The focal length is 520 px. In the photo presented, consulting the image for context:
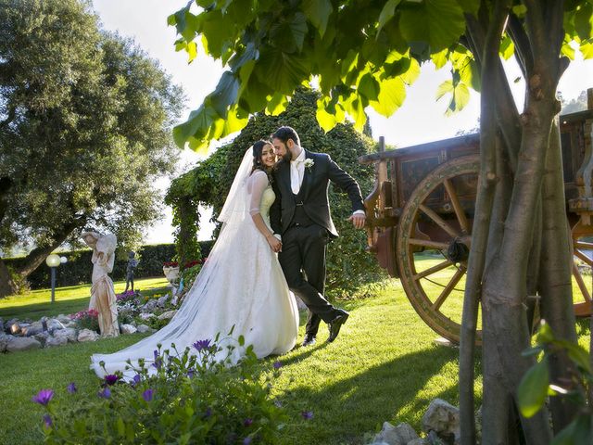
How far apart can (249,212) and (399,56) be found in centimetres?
294

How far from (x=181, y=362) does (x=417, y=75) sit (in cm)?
162

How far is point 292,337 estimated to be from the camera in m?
4.73

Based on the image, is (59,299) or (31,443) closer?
(31,443)

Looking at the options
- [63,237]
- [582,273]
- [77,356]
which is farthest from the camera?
[63,237]

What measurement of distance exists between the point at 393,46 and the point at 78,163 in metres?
15.2

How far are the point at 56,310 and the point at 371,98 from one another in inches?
457

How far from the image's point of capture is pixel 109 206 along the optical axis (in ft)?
58.6

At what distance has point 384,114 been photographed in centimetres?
235

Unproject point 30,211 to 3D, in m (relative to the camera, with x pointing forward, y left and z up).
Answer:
(16.02, 8.22, 0.33)

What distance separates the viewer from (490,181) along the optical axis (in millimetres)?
1854

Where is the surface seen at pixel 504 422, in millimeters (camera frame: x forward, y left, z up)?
(1732, -694, -666)

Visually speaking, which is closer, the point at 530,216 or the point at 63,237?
the point at 530,216

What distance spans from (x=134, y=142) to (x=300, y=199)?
14.2m

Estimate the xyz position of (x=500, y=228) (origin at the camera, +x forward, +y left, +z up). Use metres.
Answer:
(1.81, -0.71, -0.02)

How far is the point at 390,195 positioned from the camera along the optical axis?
4.13m

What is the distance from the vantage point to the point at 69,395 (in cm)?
356

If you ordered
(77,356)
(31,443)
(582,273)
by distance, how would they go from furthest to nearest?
(582,273)
(77,356)
(31,443)

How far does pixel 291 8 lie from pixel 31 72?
15.5 m

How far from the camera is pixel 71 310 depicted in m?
11.6

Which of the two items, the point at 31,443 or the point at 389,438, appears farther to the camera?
the point at 389,438

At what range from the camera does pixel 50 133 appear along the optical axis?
15266 mm

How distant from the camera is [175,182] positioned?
11.3 meters
